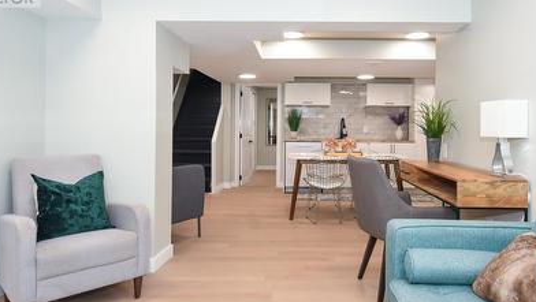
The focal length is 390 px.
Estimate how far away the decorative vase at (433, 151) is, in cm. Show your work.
Edge pixels: (433, 137), (434, 162)
True size ≈ 21.7 cm
Size in pixels = √((434 - 433)² + (162 - 137)²) = 25 px
Depth = focal length · true size / size in pixels = 390 · 21.7 / 25 = 338.5 cm
